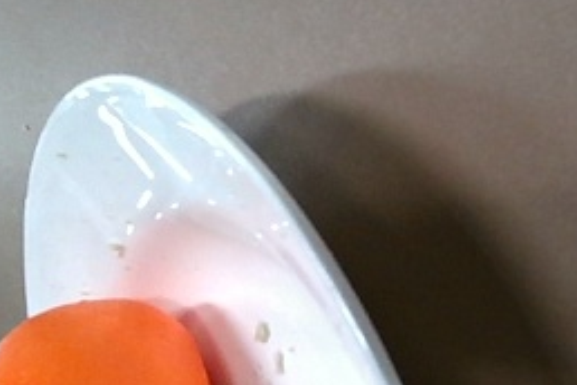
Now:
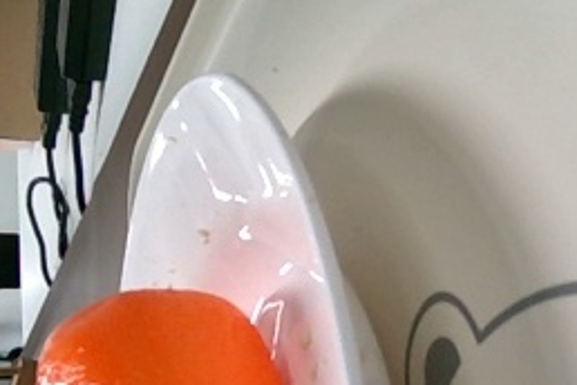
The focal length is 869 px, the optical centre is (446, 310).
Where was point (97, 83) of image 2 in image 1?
out of view
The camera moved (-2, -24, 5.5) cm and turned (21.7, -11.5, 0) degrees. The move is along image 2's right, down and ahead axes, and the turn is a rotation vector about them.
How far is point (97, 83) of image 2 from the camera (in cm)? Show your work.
Match in image 1: out of view, so can't triangulate
Depth by eye ≈ 65.8 cm
